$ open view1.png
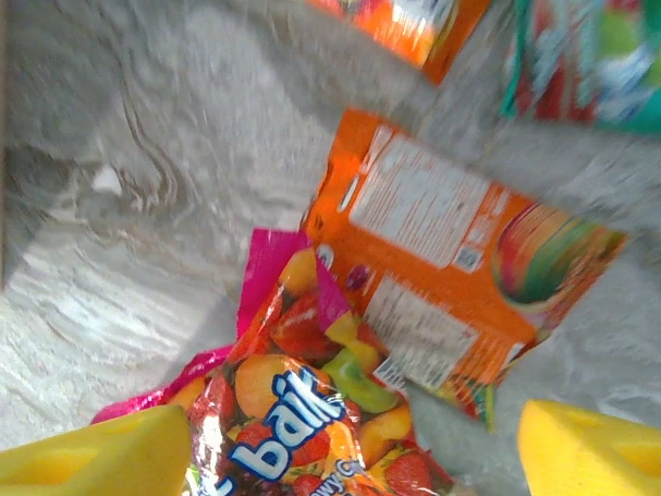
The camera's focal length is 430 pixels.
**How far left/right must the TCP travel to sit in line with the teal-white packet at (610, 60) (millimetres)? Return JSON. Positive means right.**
{"right_mm": 127}

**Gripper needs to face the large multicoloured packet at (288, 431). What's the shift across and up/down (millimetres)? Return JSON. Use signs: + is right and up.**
{"right_mm": -30, "up_mm": -86}

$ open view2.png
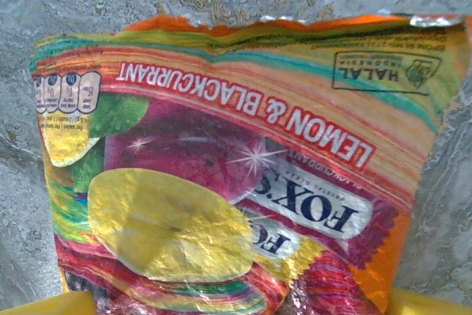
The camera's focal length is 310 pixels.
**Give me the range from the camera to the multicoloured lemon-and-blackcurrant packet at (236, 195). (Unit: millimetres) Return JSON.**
{"value_mm": 75}

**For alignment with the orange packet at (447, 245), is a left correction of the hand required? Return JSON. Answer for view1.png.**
{"value": false}

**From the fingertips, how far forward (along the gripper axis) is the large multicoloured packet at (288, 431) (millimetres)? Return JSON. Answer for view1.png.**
{"value_mm": 79}

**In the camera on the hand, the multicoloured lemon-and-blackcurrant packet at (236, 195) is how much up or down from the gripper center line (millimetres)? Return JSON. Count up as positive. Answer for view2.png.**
{"up_mm": 38}

